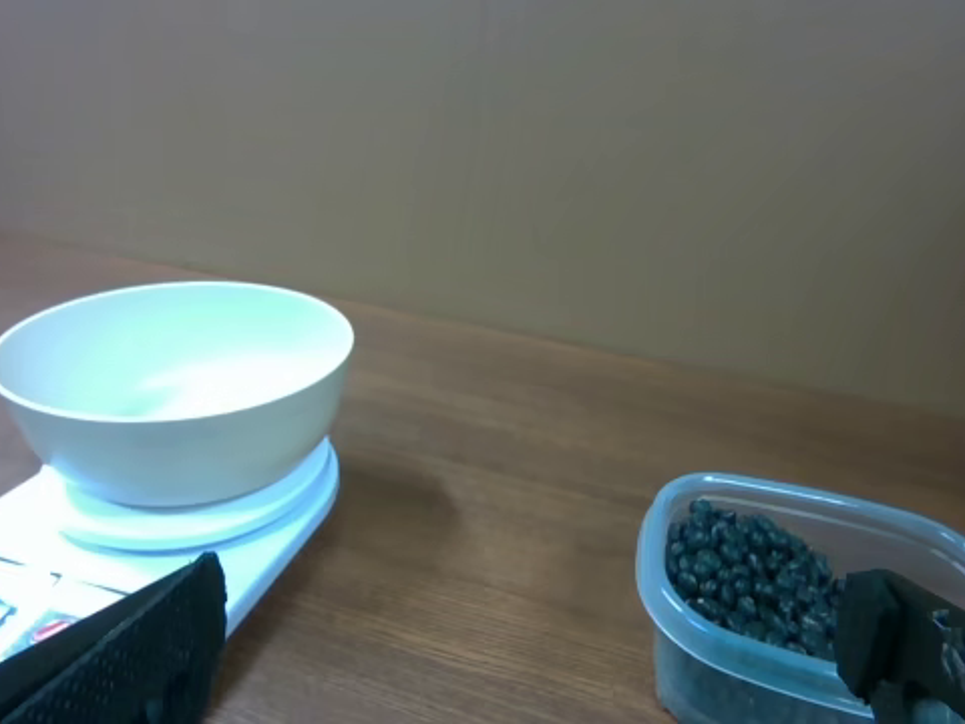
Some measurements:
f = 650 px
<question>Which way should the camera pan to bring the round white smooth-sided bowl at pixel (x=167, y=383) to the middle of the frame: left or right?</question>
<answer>left</answer>
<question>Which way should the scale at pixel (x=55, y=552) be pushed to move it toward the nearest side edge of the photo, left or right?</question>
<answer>left</answer>
